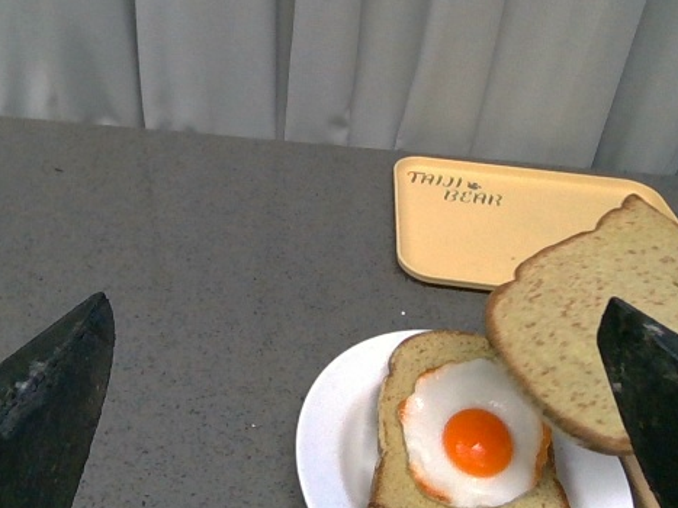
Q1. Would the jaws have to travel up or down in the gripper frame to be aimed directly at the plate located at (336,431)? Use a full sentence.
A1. In the end effector's frame, pointing straight at the plate located at (336,431) requires the gripper to move down.

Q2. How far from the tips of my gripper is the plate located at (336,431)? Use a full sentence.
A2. From the fingertips, the distance to the plate located at (336,431) comes to 29.3cm.

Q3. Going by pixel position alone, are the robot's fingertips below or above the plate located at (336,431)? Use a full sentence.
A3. In the picture, the robot's fingertips are above the plate located at (336,431).

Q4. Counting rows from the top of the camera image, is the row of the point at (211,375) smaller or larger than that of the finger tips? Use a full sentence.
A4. The row number is larger for the point at (211,375).

